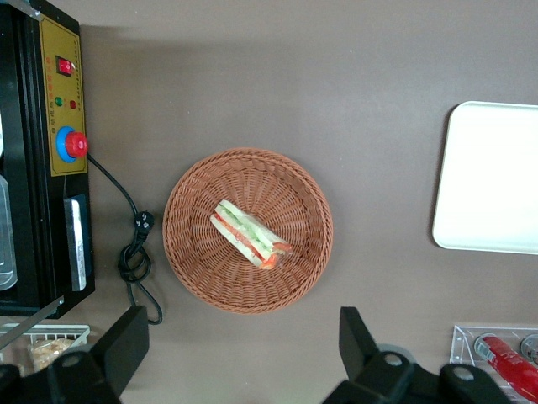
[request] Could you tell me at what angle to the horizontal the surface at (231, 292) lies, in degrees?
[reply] 53°
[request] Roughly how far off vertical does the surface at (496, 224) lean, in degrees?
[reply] 90°
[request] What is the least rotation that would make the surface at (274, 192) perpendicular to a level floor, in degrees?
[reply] 90°
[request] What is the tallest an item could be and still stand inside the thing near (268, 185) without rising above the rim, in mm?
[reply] 45 mm
